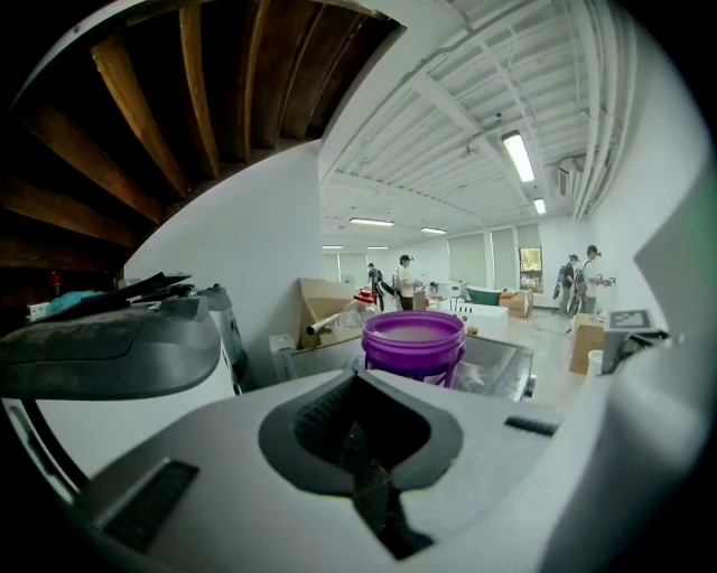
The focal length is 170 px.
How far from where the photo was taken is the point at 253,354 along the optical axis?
4.031ft

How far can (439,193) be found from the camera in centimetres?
287.0

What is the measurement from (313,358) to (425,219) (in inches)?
194.10

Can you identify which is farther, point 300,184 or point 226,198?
point 300,184

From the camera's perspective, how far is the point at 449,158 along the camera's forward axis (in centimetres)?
177.8

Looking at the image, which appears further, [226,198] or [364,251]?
[364,251]

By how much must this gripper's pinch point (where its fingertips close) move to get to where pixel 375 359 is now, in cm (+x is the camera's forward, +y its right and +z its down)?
(11.4, 2.0, 5.0)

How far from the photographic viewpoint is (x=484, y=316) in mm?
2271

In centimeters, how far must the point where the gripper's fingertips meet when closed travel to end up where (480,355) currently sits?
45.5

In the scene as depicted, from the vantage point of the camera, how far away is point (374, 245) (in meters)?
5.967

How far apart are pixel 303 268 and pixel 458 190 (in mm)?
3230

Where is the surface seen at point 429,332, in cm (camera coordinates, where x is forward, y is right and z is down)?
(30.0, 14.0, 8.9)

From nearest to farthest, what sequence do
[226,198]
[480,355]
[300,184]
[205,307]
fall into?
1. [205,307]
2. [480,355]
3. [226,198]
4. [300,184]

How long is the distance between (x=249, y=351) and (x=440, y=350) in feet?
4.899

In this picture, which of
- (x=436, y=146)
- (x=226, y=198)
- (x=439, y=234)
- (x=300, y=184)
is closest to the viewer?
(x=226, y=198)

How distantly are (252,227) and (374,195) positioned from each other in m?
2.180

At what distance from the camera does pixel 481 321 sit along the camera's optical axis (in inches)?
91.45

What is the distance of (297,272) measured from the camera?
1428mm

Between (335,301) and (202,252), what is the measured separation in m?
1.113

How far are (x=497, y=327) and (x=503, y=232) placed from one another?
12.273 feet

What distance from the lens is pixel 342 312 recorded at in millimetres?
1030

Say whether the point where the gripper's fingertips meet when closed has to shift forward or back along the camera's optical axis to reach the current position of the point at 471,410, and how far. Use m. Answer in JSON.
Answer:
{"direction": "back", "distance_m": 0.066}

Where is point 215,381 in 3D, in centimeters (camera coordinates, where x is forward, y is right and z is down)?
(21.5, -23.8, 16.1)

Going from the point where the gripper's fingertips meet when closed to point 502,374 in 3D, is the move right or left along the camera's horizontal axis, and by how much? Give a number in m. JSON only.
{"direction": "right", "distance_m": 0.325}

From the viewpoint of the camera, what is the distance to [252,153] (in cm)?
102.5

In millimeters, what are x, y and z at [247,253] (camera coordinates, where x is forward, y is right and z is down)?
(1181, -854, -260)
